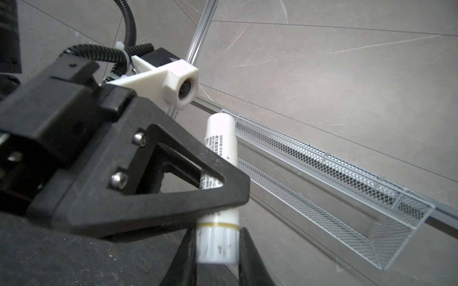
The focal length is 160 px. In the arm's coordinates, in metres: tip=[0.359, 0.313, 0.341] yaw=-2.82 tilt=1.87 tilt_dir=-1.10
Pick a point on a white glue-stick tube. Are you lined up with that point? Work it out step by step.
White glue-stick tube: at (218, 225)
Going straight down, the gripper lands at: (217, 234)
Error right in the picture: about -0.004 m
Error up in the picture: about -0.010 m, ignoring height (the point only appears above the landing spot because of the viewpoint)
Picture right, in the arm's axes = (cos(yaw), sin(yaw)) = (cos(-2.82), sin(-2.82)) = (-0.949, -0.316)
Picture up, in the arm's axes = (-sin(yaw), cos(yaw)) = (0.316, -0.949)
Move = error right * picture right + error up * picture up = -0.004 * (-0.949, -0.316) + (-0.010) * (0.316, -0.949) = (0.001, 0.011) m
New position = tip + move = (0.359, 0.313) + (0.001, 0.011) = (0.360, 0.324) m
Length of the move = sqrt(0.001^2 + 0.011^2) = 0.011 m
Lined up (within 0.02 m)? 0.011 < 0.02, so yes
